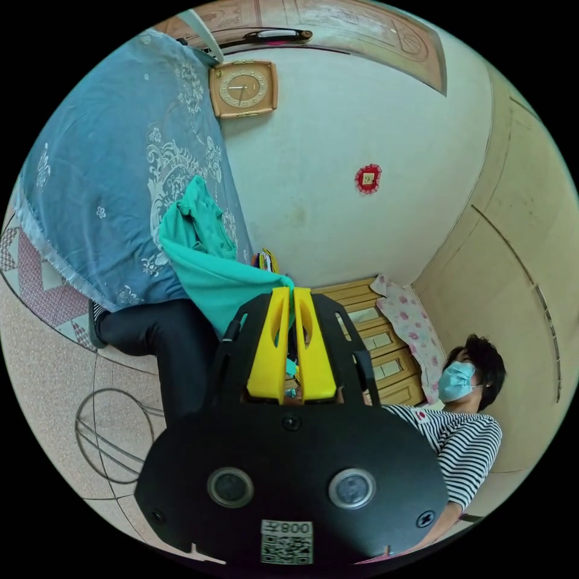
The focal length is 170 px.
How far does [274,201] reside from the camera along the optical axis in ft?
6.035

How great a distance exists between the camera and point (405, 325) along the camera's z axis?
9.185 ft

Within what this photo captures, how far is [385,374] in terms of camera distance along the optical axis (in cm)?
253.6

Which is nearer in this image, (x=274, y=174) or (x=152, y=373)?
(x=152, y=373)

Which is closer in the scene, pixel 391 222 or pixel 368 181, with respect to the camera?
pixel 368 181

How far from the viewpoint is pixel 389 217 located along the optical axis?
89.06 inches

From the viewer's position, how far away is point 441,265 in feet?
10.144

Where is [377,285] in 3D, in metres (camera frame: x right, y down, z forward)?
(1.840, -0.181, 3.368)

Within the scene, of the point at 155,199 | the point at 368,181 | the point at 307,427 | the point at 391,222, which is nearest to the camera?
the point at 307,427

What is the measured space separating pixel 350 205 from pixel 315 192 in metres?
0.544

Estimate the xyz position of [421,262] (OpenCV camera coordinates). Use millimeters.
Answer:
(3246, -779, 3437)

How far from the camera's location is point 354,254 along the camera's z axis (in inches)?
113.69

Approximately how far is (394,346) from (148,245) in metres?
3.548

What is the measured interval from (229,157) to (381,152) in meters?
1.724

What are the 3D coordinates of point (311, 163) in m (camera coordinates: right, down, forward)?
(0.216, -1.414, 1.514)

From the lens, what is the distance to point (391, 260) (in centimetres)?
319.1

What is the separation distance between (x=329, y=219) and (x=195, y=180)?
1.930 m

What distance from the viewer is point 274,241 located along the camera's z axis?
2350mm

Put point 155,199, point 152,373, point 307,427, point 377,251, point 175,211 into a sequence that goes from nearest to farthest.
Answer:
point 307,427 → point 155,199 → point 175,211 → point 152,373 → point 377,251

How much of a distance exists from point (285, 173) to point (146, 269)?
173.5 centimetres

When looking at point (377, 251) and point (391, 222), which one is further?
point (377, 251)

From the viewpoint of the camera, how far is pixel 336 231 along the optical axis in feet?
7.858

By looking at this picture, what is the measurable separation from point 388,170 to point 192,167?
222.0 cm
